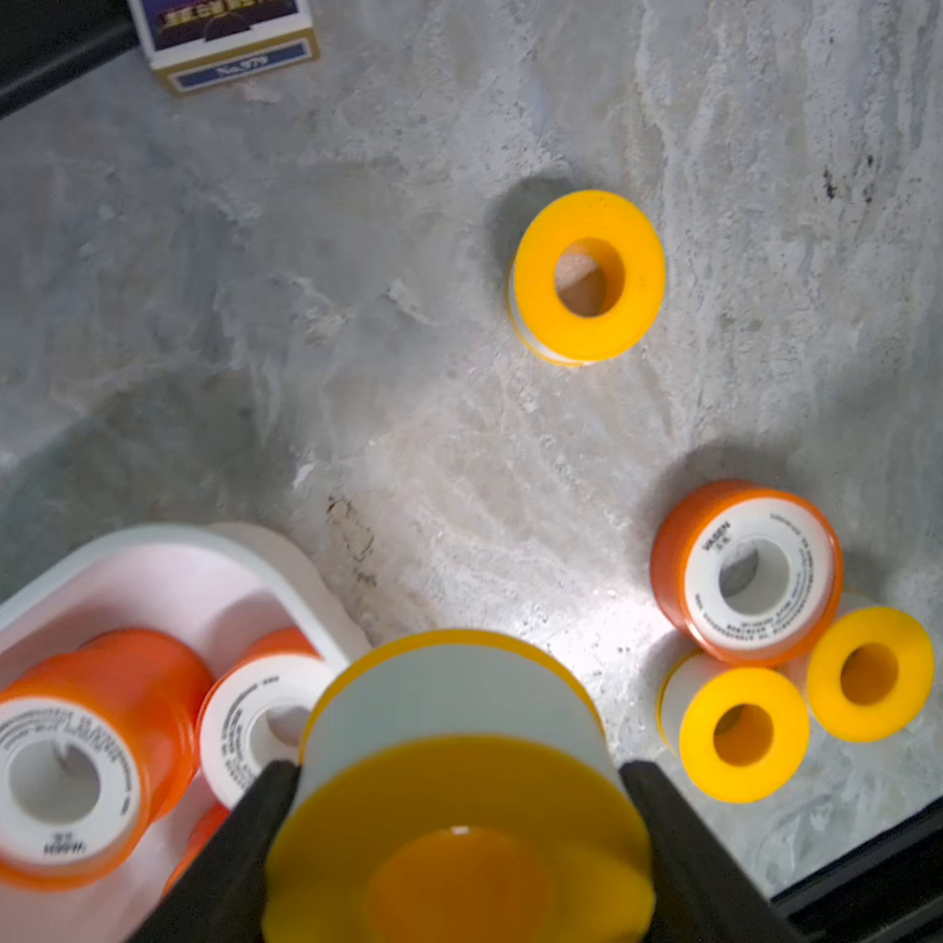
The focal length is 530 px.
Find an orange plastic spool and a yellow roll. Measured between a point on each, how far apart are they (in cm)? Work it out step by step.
Orange plastic spool: pixel (69, 761), depth ≈ 18.3 cm
Yellow roll: pixel (592, 230), depth ≈ 19.9 cm
Difference across the image ≈ 25.8 cm
Depth difference = 19.9 − 18.3 = 1.6 cm
Total distance = √(difference across the image² + depth difference²) = √(25.8² + 1.6²) = 25.8 cm
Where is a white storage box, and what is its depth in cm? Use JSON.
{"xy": [221, 584], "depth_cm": 22.6}
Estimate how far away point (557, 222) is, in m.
0.20
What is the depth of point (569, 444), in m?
0.23
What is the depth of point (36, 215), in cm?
21.4
